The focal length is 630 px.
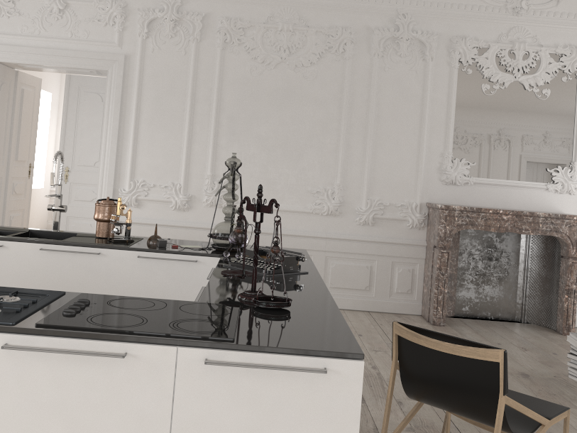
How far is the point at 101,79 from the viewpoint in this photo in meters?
7.30

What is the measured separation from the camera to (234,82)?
6.81m

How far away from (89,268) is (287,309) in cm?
189

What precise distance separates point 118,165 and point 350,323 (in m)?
2.98

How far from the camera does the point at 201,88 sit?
6.80m

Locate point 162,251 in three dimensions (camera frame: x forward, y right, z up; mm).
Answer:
(3978, -793, -219)

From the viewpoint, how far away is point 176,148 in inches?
269

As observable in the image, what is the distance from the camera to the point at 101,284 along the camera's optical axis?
13.0 ft

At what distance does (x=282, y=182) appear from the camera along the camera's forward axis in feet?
22.7

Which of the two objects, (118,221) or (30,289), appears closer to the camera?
(30,289)

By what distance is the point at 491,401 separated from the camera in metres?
2.78

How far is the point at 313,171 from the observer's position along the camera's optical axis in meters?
6.91

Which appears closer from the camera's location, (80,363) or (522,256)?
(80,363)

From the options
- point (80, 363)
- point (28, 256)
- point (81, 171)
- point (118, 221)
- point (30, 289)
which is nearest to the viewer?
point (80, 363)

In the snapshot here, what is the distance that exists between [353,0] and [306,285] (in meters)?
4.60

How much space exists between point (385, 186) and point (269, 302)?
4670 millimetres

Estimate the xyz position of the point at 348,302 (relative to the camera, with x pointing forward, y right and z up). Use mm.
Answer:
(7002, 657, -933)

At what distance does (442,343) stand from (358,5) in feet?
16.1

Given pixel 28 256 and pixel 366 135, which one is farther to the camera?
pixel 366 135

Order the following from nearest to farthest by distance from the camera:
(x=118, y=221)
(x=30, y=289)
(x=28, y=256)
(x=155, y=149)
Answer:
(x=30, y=289) < (x=28, y=256) < (x=118, y=221) < (x=155, y=149)

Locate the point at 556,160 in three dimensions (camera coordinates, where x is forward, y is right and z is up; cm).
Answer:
(702, 297, 62)

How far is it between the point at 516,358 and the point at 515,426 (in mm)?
2801

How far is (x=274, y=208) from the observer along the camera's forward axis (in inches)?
271
